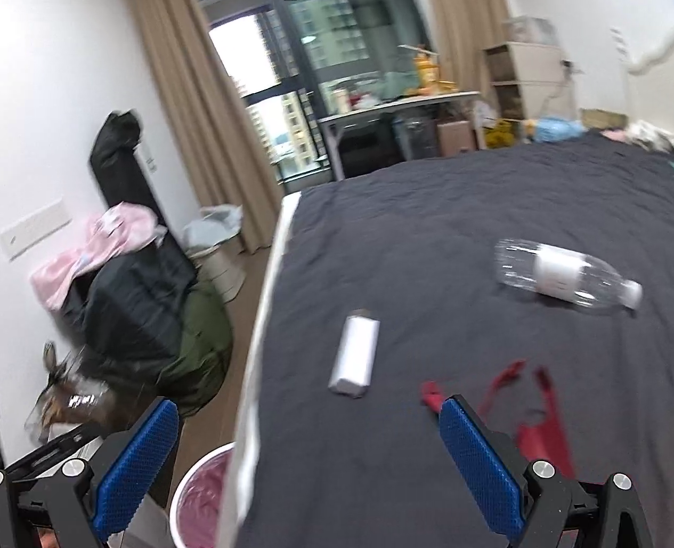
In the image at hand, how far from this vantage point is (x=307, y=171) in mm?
3739

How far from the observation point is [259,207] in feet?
7.251

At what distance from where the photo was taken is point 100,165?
104.9 cm

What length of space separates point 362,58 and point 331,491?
3000 millimetres

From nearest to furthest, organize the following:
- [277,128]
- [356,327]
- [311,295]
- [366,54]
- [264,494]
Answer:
[264,494] < [356,327] < [311,295] < [366,54] < [277,128]

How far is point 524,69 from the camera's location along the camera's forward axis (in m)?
1.587

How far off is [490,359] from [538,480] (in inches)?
11.01

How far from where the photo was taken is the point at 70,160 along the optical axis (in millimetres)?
908

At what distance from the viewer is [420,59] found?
175.6 centimetres

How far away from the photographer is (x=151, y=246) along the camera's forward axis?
0.986 m

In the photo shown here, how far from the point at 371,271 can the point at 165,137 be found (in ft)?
6.375

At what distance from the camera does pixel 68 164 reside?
89.7 cm

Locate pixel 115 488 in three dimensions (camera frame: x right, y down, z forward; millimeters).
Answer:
(-53, 50, 52)

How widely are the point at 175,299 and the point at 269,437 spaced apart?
35.53 inches

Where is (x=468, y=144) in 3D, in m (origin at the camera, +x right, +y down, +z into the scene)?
(0.853, -0.849, 1.895)

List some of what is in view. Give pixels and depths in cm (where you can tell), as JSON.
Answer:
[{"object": "bed", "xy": [404, 478], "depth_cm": 22.2}, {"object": "pink cloth", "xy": [102, 252], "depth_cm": 82.4}, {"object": "white worktop", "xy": [400, 106], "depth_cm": 173.6}, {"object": "dark window", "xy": [342, 34]}]

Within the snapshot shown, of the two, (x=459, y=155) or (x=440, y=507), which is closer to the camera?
(x=440, y=507)

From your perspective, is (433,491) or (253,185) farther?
(253,185)
